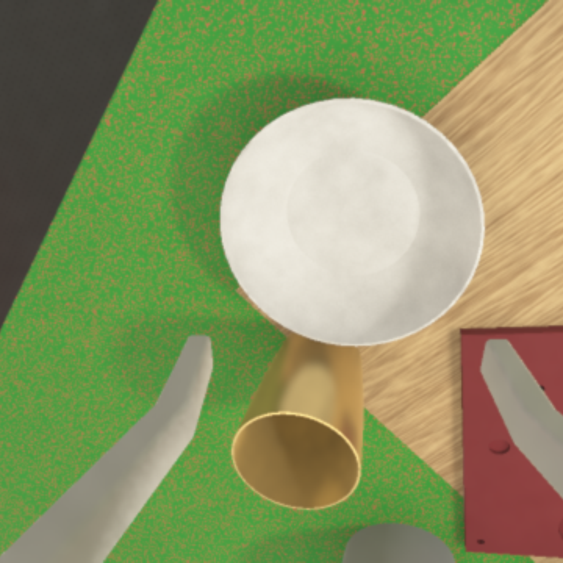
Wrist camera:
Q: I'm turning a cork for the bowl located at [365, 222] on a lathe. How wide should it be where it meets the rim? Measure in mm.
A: 149 millimetres
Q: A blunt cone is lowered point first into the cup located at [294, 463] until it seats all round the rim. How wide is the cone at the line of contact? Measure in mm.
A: 74 millimetres
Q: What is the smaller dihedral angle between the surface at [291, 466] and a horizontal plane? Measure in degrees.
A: 87°
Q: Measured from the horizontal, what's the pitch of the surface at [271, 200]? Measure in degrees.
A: 28°
